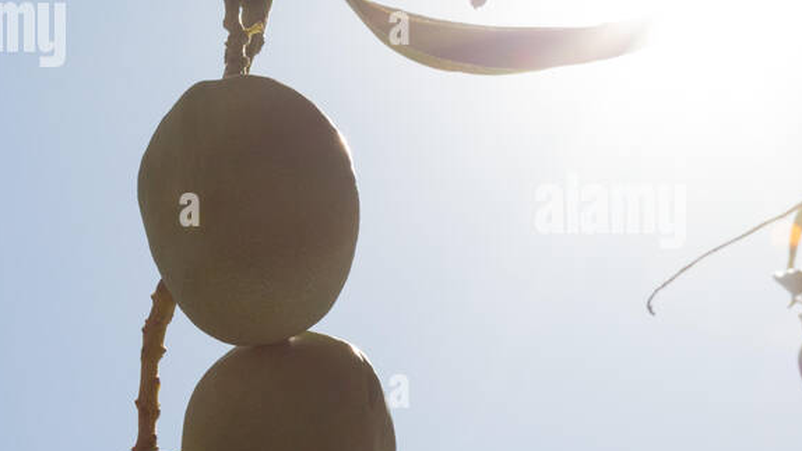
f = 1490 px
The mango tree branch at (150, 367) has a depth from the camera of 46.6 cm.
